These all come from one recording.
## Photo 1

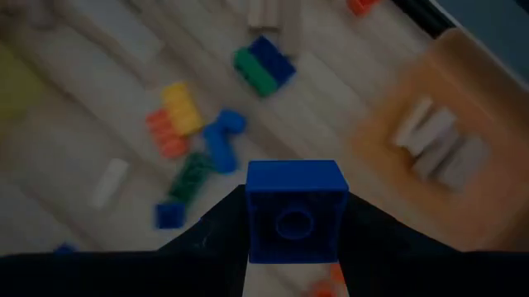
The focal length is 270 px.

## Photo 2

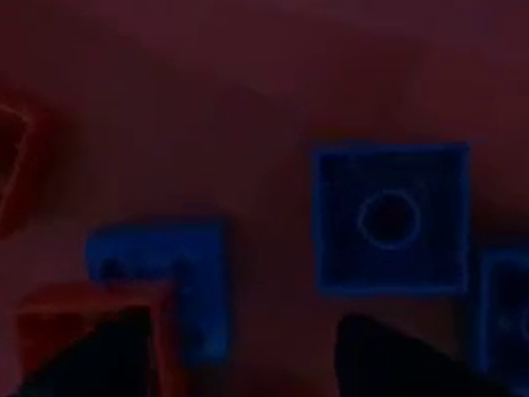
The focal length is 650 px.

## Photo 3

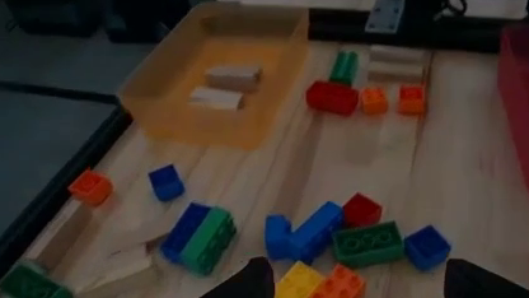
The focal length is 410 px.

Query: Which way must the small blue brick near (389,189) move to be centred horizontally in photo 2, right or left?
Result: Left
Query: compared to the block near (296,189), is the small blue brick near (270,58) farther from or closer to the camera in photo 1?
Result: Farther
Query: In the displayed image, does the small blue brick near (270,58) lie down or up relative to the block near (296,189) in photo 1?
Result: Up
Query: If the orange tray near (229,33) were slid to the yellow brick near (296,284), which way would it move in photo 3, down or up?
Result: Down
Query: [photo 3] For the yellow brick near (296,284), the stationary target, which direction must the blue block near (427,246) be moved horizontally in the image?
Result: Left
